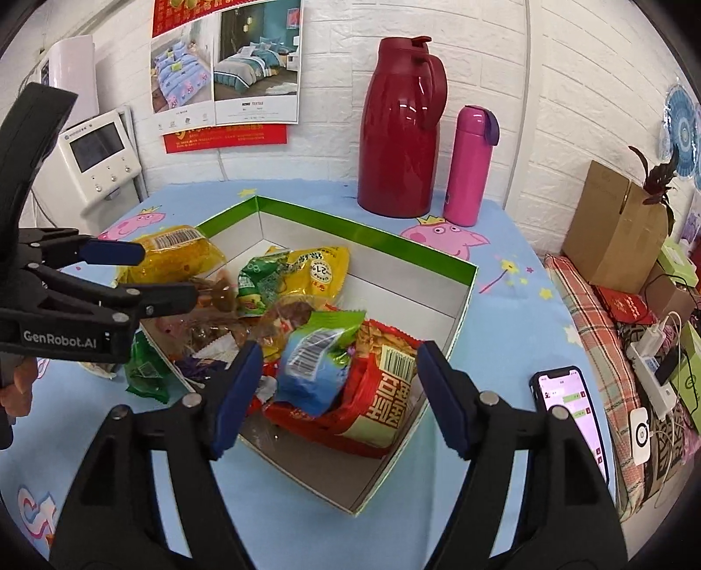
1. The point at <367, 250> nearer to the lens than the point at <359, 495>?
No.
2. distance camera the point at <304, 354>
13.5 cm.
3. Please tell me the depth of the point at <210, 126> as seen from the camera.
49.5 cm.
4. Checking: how far is the point at <258, 327> from my camera right now?
19.5 cm.
5. Estimate depth: the point at <402, 49>.
28.3 cm.
6. From the camera, how far is the point at <345, 325>?
14.4 cm.
